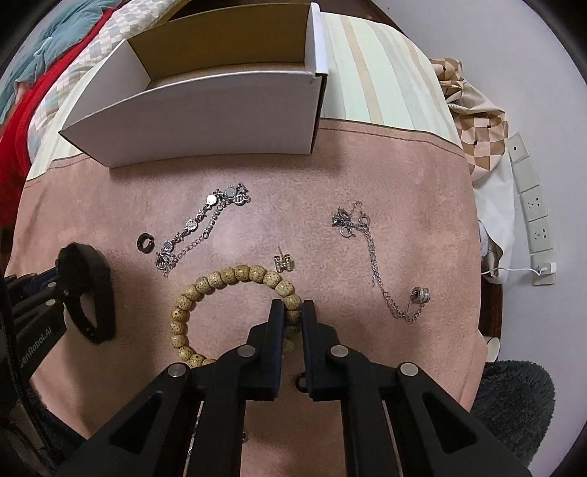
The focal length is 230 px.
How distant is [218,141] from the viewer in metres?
0.128

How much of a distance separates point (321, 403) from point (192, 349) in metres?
0.086

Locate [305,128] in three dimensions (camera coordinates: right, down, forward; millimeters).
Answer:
(8, -69, 117)

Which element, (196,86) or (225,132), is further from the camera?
(225,132)

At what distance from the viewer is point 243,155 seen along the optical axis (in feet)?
0.463

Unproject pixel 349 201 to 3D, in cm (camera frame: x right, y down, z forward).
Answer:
(3.6, -3.0, 13.6)

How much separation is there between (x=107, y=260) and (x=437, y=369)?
0.828 feet

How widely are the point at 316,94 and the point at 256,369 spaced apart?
0.121m

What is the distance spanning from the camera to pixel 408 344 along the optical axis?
0.400 ft

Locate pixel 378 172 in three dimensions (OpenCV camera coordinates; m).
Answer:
(0.059, -0.052, 0.140)

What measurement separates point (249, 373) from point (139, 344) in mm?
105

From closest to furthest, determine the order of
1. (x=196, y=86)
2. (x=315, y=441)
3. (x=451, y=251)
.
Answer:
(x=196, y=86) < (x=315, y=441) < (x=451, y=251)

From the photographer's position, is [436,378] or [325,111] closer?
[436,378]

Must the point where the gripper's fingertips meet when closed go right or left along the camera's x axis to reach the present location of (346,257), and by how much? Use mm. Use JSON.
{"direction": "right", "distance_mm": 31}

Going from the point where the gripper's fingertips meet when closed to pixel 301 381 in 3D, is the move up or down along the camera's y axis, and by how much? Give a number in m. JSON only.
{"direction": "down", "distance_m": 0.041}

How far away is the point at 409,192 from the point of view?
0.138 metres

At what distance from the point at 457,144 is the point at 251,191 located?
7.52 inches

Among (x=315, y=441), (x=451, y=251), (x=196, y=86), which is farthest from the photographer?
(x=451, y=251)

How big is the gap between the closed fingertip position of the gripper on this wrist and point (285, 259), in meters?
0.031

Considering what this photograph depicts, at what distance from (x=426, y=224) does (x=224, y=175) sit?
0.139 m

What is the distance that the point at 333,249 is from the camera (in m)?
0.131

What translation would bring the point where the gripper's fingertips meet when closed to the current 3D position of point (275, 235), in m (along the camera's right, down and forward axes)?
(-0.011, -0.044, 0.003)

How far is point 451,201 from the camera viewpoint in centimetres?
13.9

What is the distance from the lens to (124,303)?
12.2cm

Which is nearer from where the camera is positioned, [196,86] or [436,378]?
[196,86]

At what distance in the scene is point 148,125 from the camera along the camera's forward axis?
0.333 feet

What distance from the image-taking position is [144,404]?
0.147 ft
